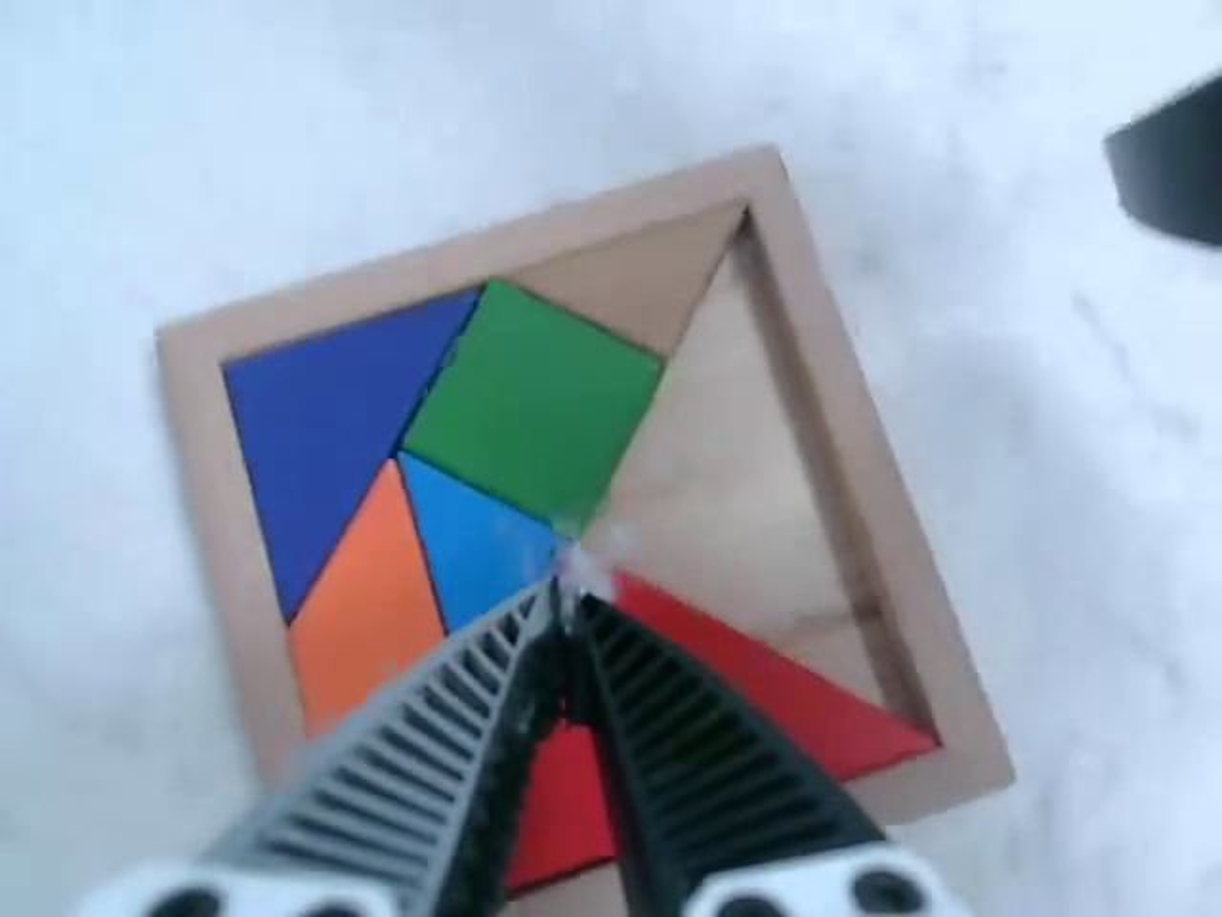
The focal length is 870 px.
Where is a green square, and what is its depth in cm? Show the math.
Pixel: (537, 405)
Opposite edges: (449, 363), (624, 450)
Size in the image = √((624 - 449)² + (450 - 363)²) = 195 px
Real size ≈ 3.1 cm
Distance from the camera = focal length · real size / size in the image = 870 · 3.1 / 195 = 13.8 cm
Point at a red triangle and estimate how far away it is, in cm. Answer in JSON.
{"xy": [842, 730], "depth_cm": 13.3}
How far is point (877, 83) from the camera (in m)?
0.159
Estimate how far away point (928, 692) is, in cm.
13.5
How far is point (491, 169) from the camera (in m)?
0.156
